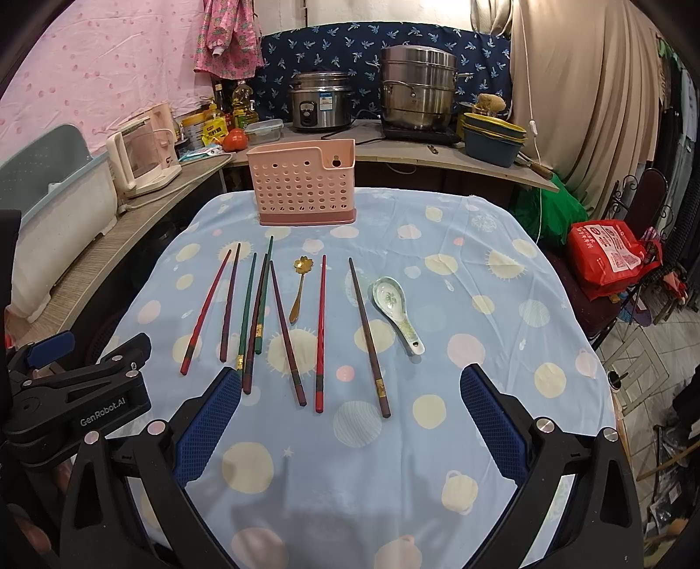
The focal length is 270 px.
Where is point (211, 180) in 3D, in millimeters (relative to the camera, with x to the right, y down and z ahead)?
(-447, -362, 731)

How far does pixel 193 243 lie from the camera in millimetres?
463

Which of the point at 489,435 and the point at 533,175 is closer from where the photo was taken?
the point at 489,435

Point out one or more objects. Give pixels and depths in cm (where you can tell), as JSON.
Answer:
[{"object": "gold flower spoon", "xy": [303, 266], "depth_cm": 39.0}, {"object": "steel steamer pot", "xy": [417, 88], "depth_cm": 67.7}, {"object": "pink perforated utensil holder", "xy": [301, 187], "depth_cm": 43.7}, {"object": "white ceramic spoon", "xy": [396, 313], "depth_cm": 32.4}, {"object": "rice cooker", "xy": [321, 103], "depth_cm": 83.2}, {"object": "red bag", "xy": [610, 254]}]

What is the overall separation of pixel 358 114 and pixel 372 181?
576 millimetres

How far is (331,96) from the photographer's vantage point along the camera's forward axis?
82.1 cm

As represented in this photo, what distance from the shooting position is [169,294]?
1.193 ft

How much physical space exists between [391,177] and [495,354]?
71.7cm

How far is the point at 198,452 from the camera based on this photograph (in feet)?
0.218

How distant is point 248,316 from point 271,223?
0.749 feet

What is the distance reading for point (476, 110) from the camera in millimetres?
807

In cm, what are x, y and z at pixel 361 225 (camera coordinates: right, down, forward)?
(1.6, -12.3, 47.4)

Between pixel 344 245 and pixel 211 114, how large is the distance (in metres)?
0.902

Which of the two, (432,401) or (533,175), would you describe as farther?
(533,175)

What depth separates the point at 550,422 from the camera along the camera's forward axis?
62 millimetres

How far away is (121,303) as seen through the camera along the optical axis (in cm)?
60.1

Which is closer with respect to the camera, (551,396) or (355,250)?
(551,396)

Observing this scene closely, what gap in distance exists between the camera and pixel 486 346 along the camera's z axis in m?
0.285
